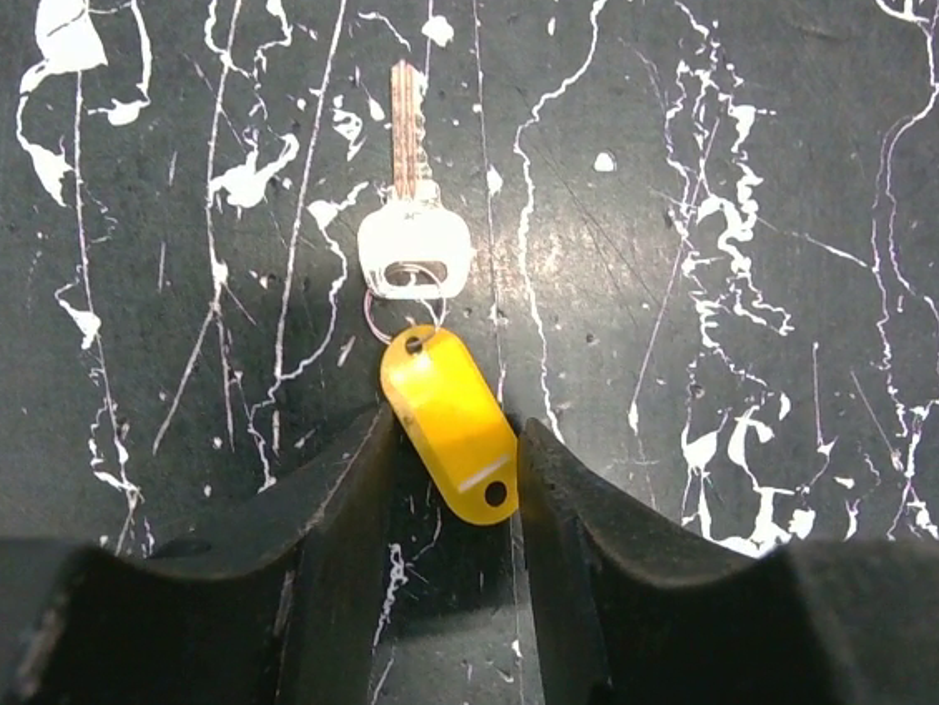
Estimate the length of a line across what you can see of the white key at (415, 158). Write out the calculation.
Actual size ≈ 5.2 cm
Edge pixels: (415, 69), (415, 298)
Size in the image = 298 - 69 = 229 px
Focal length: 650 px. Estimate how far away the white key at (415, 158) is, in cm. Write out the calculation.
Distance from the camera = focal length · actual size / size in the image = 650 · 5.2 / 229 = 14.8 cm
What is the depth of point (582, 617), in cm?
6.8
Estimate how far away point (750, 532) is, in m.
0.164
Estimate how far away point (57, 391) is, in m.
0.143
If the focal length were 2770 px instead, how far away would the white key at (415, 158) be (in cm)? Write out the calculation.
Distance from the camera = focal length · actual size / size in the image = 2770 · 5.2 / 229 = 62.9 cm
